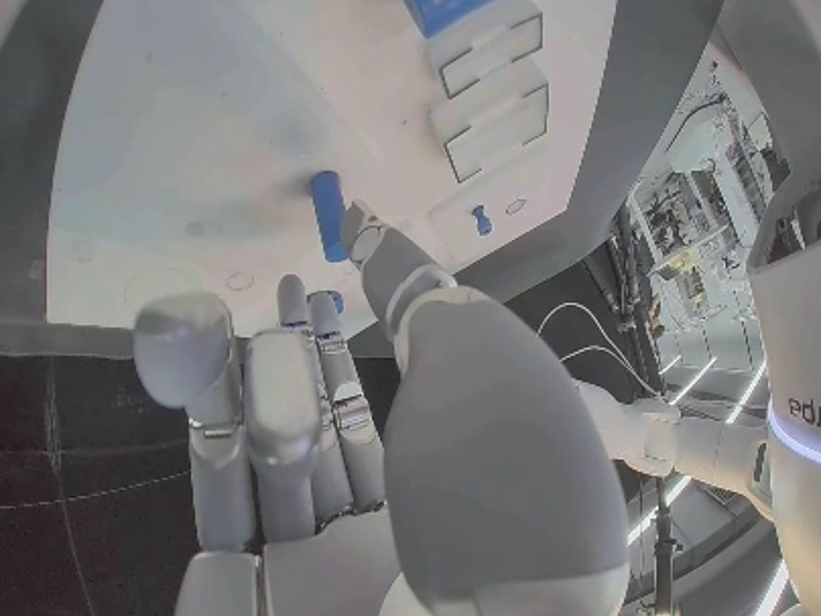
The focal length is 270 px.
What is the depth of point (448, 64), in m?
0.097
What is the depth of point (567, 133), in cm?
17.6
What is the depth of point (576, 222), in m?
0.376
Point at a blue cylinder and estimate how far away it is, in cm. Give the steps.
Location: (328, 200)
Endpoints: (322, 171), (339, 261)
Size in the image = √((339 − 322)² + (261 − 171)²) = 92 px
Actual size ≈ 4.4 cm
Distance = focal length × actual size ÷ size in the image = 270 × 4.4 ÷ 92 = 12.9 cm
